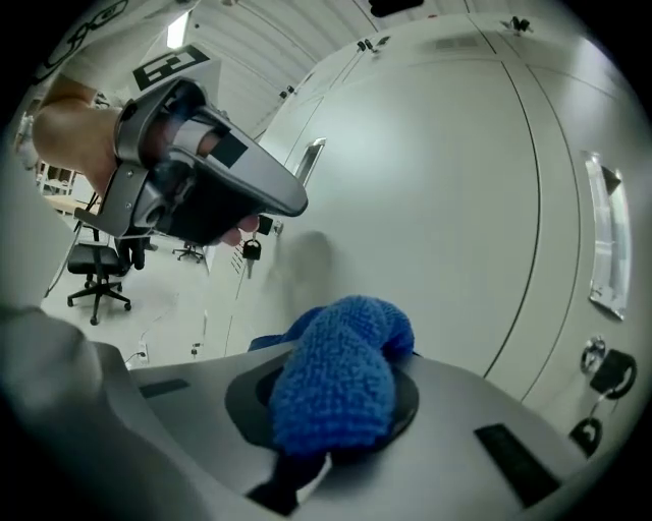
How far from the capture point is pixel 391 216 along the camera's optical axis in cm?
10.3

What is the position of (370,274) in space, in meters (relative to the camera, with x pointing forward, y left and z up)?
(0.106, -0.030, -0.011)

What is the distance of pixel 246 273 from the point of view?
23.4 cm

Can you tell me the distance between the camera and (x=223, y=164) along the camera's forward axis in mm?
74

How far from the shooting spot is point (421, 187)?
0.301 feet

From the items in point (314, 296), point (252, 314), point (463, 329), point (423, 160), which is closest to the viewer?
point (463, 329)

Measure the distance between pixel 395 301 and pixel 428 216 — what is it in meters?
0.059

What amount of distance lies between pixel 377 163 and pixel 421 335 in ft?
0.443

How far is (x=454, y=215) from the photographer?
7.6cm

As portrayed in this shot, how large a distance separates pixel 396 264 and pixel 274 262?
14.1 centimetres

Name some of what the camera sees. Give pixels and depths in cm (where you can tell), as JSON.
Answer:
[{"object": "pale grey locker door", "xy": [437, 203], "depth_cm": 8.4}, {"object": "handle", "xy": [305, 157], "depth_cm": 18.9}, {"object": "cloth", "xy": [341, 371]}]

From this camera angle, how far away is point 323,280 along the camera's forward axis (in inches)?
5.20

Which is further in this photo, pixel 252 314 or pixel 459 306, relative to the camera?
pixel 252 314

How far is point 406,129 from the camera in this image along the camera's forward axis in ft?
0.338

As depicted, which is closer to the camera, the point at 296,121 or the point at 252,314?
the point at 252,314

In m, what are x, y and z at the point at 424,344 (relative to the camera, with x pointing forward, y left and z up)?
(0.076, -0.057, -0.050)

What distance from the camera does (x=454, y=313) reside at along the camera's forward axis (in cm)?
6.9
